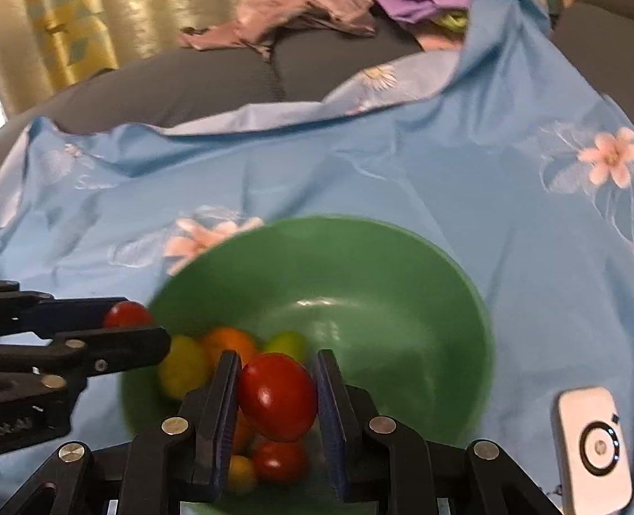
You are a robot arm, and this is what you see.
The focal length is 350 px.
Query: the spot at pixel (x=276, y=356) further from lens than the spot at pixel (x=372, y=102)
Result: No.
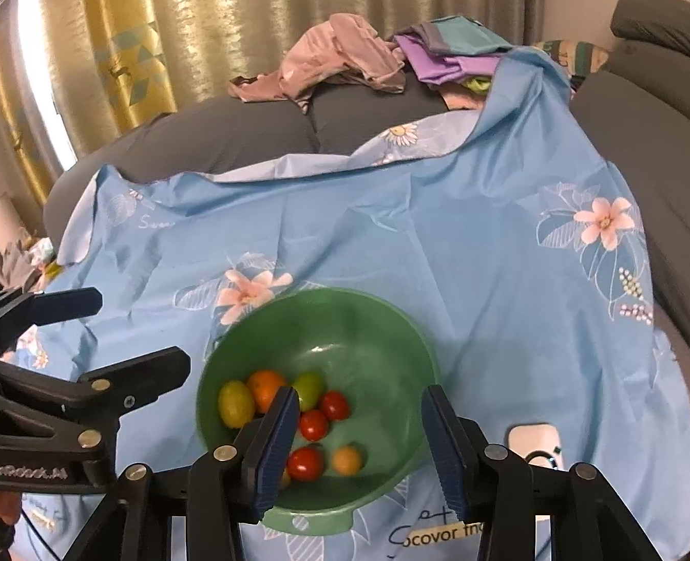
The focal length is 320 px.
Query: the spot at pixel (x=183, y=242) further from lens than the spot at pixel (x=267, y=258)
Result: Yes.
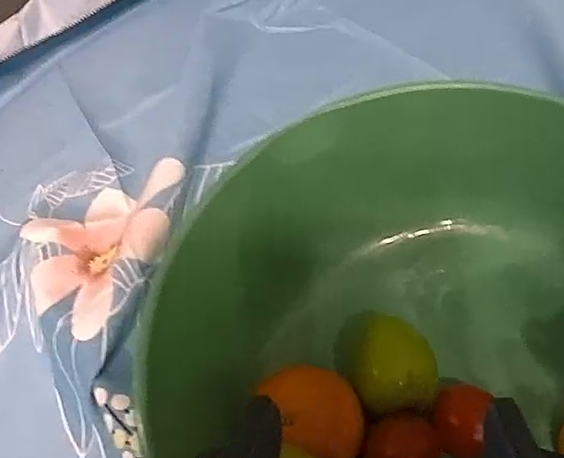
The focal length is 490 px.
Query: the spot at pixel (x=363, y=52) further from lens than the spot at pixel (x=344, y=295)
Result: Yes.
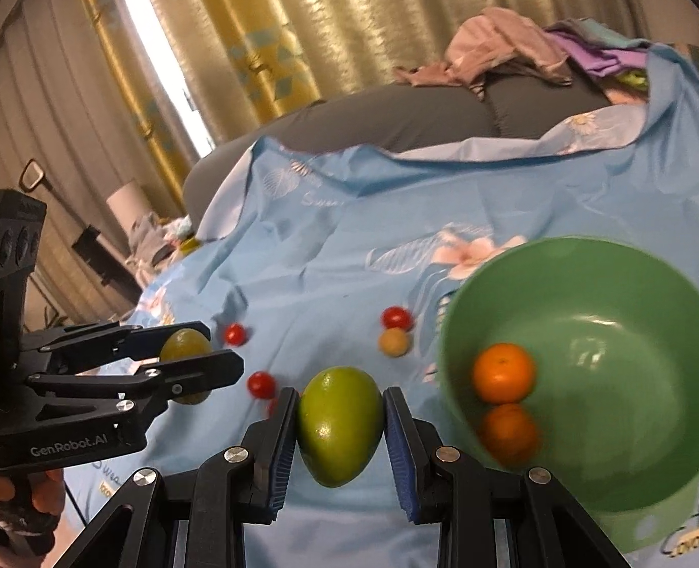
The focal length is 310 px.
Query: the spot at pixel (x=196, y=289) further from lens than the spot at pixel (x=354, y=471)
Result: Yes.
